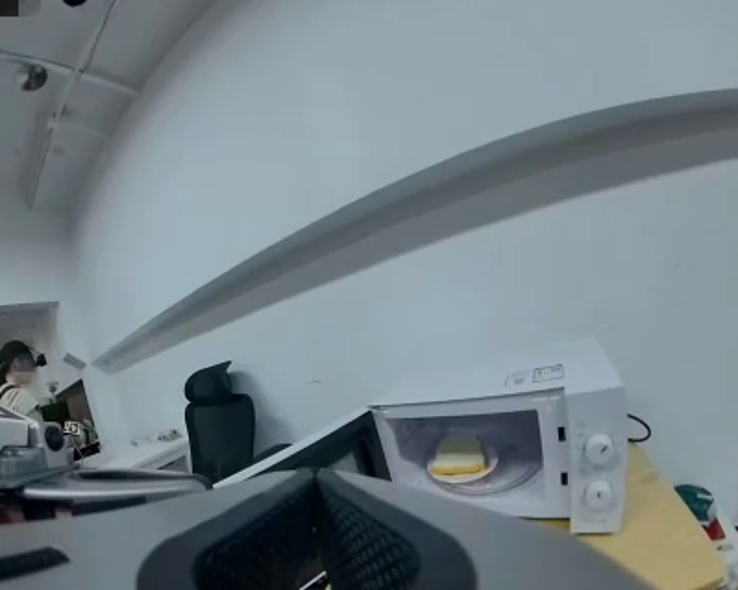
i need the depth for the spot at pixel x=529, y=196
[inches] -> approx. 30.3 inches
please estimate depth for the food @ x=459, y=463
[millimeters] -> approx. 518 millimeters
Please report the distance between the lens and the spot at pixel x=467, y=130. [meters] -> approx. 0.675 meters
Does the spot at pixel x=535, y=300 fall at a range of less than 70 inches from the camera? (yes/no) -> yes
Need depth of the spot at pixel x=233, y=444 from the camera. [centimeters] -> approx. 93.8 centimeters
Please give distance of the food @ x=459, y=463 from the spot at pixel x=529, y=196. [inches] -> approx. 28.7 inches
